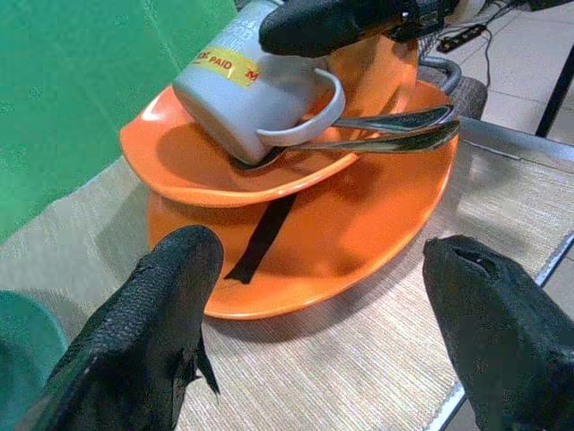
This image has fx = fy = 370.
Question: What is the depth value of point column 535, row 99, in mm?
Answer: Around 1027 mm

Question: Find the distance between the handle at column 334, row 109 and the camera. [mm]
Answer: Around 206 mm

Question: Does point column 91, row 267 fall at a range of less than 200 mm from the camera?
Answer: No

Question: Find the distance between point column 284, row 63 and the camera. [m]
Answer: Around 0.210 m

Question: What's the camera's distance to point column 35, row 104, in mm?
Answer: Around 289 mm

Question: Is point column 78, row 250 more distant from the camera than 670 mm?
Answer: No

